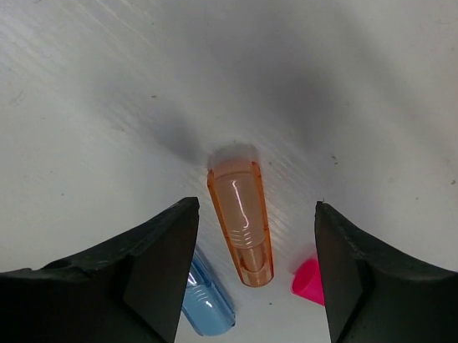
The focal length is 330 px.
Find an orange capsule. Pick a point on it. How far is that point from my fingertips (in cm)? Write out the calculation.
Where the fingertips would meet: pixel (254, 207), depth ~ 14.9 cm
Orange capsule: pixel (241, 225), depth ~ 17.1 cm
Ahead = object depth - fingertip depth = 17.1 - 14.9 = 2.2 cm
Right of the fingertips ~ -0.7 cm
Down from the fingertips ~ 1.2 cm
Total distance = sqrt(ahead**2 + right**2 + down**2) = sqrt(2.2**2 + (-0.7)**2 + 1.2**2) = 2.6 cm
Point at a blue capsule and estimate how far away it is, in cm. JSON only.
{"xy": [209, 300], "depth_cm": 19.7}
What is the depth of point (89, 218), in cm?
17.2
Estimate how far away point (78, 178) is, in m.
0.161
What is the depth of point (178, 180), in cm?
16.8
